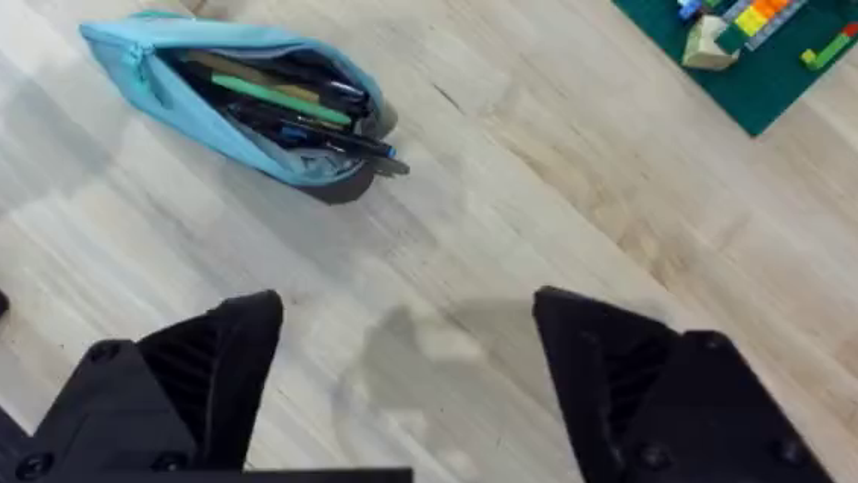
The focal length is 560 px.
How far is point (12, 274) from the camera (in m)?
0.477
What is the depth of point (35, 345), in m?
0.474
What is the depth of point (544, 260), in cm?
44.9
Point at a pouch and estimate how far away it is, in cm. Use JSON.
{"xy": [239, 104], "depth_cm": 43.5}
